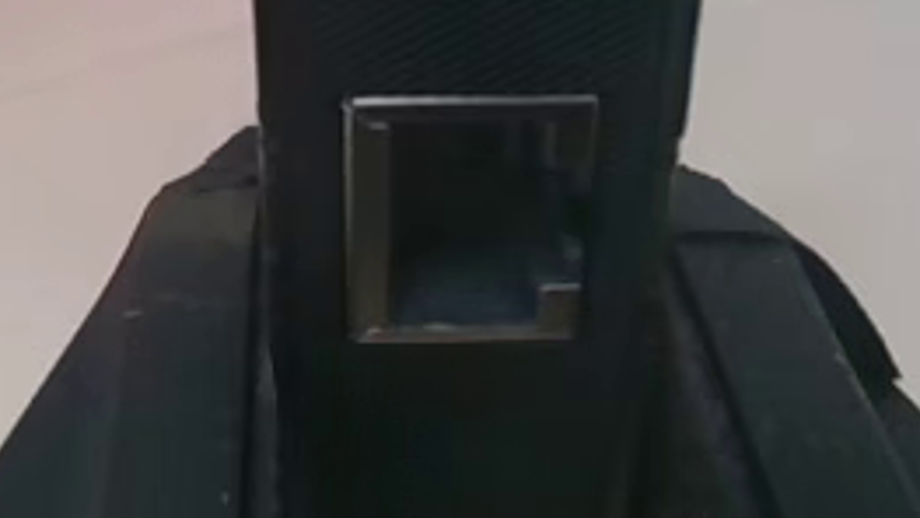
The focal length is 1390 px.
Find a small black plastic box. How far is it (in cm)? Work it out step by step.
Location: (460, 239)
Edge pixels: (264, 224), (662, 224)
Size in the image = 662 − 264 = 398 px
Physical size ≈ 1.9 cm
Distance = focal length × physical size / size in the image = 1390 × 1.9 / 398 = 6.6 cm
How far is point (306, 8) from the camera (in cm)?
6.3
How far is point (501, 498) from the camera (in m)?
0.072
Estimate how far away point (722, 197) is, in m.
0.079
